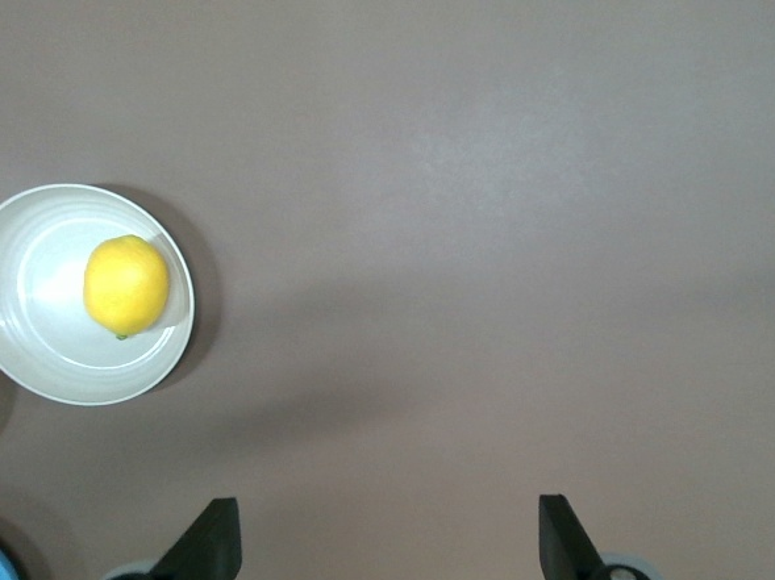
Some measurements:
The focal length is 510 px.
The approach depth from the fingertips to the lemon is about 0.26 m.
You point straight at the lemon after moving 0.23 m to the left and 0.06 m up.
